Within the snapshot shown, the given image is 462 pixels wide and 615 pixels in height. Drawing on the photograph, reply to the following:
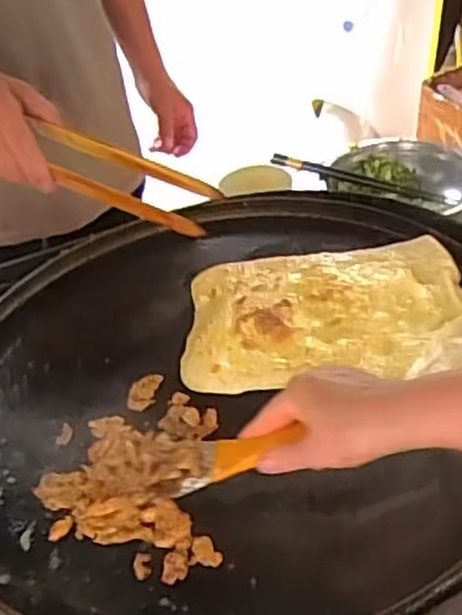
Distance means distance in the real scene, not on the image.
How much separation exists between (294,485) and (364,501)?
0.187 ft

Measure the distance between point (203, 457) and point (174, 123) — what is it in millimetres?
772

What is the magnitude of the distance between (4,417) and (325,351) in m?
0.291

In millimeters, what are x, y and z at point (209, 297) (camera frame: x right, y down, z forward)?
(-20, -7, 729)

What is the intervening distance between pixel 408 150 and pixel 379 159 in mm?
42

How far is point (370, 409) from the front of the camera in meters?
0.447

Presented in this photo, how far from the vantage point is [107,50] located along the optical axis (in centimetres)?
109.2

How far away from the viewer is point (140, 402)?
63.9 centimetres

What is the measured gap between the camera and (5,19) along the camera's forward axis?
950 millimetres

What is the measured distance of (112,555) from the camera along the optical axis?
516 mm

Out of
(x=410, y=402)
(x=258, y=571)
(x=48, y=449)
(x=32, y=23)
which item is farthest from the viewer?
(x=32, y=23)

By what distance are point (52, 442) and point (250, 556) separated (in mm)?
204

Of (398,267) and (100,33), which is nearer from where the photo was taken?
(398,267)

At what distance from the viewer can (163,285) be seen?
0.783 meters

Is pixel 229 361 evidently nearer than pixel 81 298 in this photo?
Yes

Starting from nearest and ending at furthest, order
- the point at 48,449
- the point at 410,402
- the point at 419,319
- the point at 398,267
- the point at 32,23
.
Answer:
the point at 410,402, the point at 48,449, the point at 419,319, the point at 398,267, the point at 32,23

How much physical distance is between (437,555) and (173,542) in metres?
0.198

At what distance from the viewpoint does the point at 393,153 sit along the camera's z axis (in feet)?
3.343

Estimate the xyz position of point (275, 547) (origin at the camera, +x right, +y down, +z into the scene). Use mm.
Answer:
(34, 182, 509)

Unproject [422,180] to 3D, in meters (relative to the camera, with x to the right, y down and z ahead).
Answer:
(0.271, -0.173, 1.004)

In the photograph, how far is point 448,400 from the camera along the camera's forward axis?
418 mm

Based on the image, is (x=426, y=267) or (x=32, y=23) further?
(x=32, y=23)

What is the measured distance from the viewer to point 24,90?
30.00 inches
